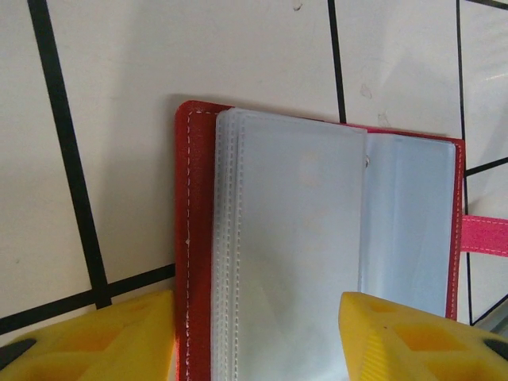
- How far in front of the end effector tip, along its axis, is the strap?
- 8.0 cm
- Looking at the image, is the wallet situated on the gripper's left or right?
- right
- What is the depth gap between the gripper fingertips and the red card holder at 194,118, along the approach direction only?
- 1.9 cm
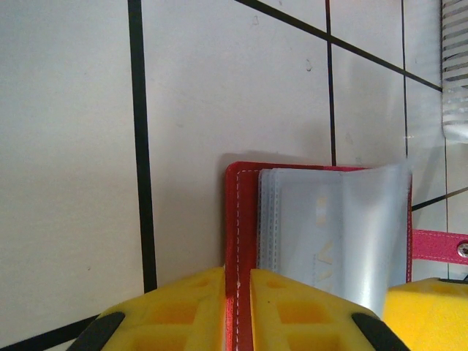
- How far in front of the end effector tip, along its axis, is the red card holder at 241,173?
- 1.9 cm
